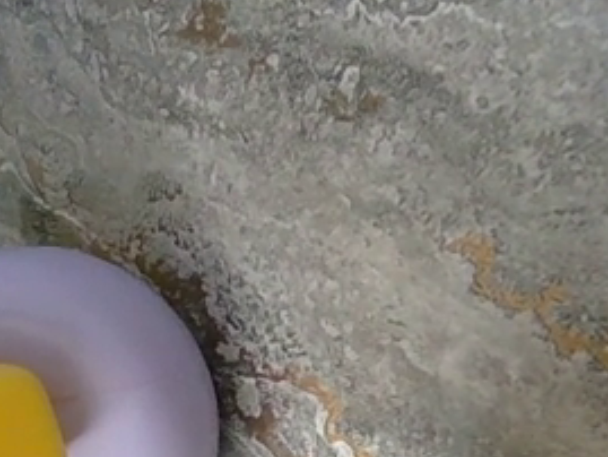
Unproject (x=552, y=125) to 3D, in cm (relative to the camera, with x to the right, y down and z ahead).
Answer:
(2.4, -1.0, 8.5)

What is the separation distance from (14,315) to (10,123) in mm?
50

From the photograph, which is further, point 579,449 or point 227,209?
point 227,209

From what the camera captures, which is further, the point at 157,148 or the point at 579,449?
the point at 157,148

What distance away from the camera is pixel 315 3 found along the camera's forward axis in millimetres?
102

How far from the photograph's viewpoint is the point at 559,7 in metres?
0.083

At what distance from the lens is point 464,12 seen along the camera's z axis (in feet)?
0.294

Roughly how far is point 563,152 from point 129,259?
0.236ft

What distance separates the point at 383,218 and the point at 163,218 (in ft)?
0.128

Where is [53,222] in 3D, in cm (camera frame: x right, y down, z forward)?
(-4.1, -0.1, 14.6)

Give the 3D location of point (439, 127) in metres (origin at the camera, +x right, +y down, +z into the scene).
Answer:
(0.014, -0.010, 0.094)

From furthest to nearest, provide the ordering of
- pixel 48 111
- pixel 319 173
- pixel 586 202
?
pixel 48 111 > pixel 319 173 > pixel 586 202

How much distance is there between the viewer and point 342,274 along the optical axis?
10.6cm

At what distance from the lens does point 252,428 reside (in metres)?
0.121

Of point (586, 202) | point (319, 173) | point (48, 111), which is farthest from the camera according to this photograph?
point (48, 111)

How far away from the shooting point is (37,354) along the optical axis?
0.109 m

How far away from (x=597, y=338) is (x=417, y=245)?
2.2 cm

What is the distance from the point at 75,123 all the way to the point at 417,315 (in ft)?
0.216

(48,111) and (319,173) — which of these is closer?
(319,173)

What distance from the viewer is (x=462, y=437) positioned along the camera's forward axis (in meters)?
0.098

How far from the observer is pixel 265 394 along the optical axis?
11.8 cm

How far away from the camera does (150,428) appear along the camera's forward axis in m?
0.110

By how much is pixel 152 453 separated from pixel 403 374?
0.034 m
